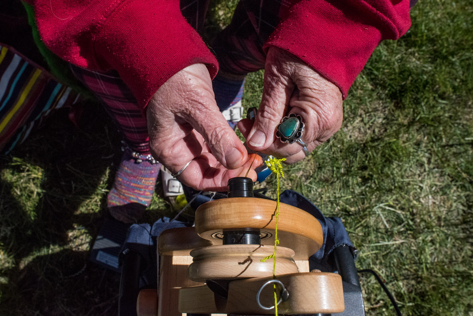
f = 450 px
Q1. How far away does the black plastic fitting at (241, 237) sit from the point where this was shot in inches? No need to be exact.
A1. 16

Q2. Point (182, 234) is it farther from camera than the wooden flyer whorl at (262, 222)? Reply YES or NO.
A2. YES

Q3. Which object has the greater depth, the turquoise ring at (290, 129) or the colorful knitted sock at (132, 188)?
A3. colorful knitted sock

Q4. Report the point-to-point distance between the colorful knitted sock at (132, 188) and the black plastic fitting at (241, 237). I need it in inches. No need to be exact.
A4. 16

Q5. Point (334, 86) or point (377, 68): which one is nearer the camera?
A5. point (334, 86)

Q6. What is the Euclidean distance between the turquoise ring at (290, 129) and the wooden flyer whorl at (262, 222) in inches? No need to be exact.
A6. 5

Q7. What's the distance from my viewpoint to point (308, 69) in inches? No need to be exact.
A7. 19

